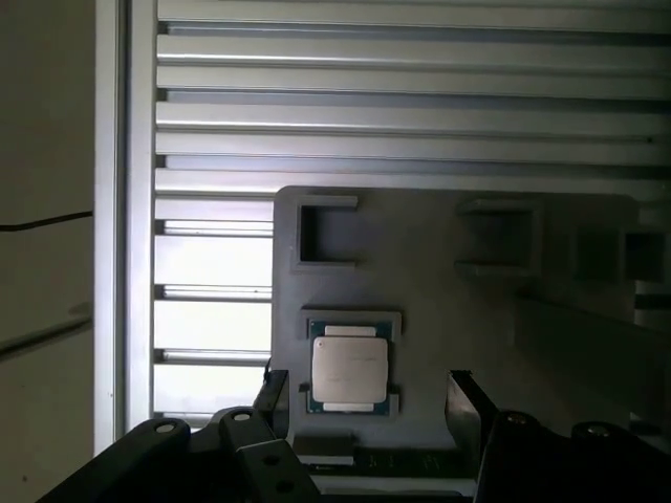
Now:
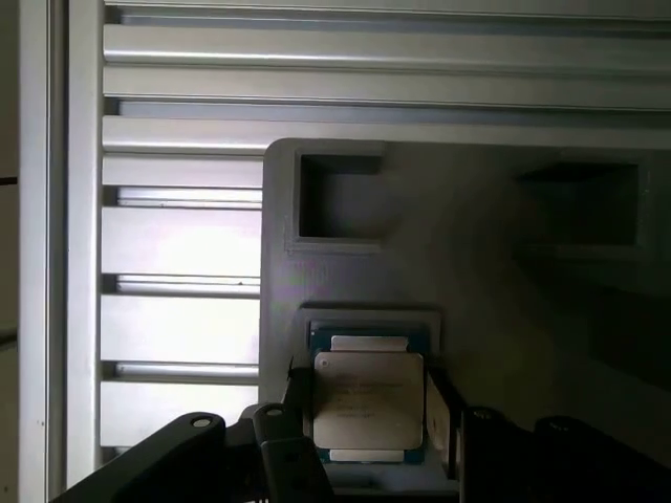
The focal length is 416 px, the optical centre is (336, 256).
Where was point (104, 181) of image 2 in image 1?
[156, 216]
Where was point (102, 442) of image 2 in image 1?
[154, 408]
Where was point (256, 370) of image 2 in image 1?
[267, 355]
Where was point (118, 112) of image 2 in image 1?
[166, 164]
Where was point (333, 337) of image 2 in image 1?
[326, 327]
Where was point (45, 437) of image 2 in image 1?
[112, 405]
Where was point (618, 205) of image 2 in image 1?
[522, 238]
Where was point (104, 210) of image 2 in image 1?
[156, 237]
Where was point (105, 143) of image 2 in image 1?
[157, 188]
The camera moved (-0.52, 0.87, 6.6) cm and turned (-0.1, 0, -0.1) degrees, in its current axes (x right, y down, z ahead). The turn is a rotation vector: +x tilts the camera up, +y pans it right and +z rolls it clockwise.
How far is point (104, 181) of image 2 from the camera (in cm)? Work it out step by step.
Match in image 1: (156, 216)
Lens distortion: small
Without the rotation = (156, 216) rotated by (0.1, 0, 0.1) degrees = (156, 215)
Parallax in x = 156 − 104 = 52 px
Pixels from centre = 156 − 336 = -180 px
Depth = (focal length × move right − pixels from centre × move ahead) ÷ parallax = (416 × (-0.52) − (-180) × 6.6) ÷ 52 = (-216.32 − (-1188)) ÷ 52 = 971.68 ÷ 52 = 18.7 cm
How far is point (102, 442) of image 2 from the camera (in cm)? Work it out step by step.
Match in image 1: (154, 408)
Lens distortion: small
Without the rotation = (154, 408) rotated by (0.1, 0, 0.1) degrees = (154, 407)
Parallax in x = 154 − 102 = 52 px
Pixels from centre = 154 − 336 = -182 px
Depth = (focal length × move right − pixels from centre × move ahead) ÷ parallax = (416 × (-0.52) − (-182) × 6.6) ÷ 52 = (-216.32 − (-1201.2)) ÷ 52 = 984.88 ÷ 52 = 18.9 cm
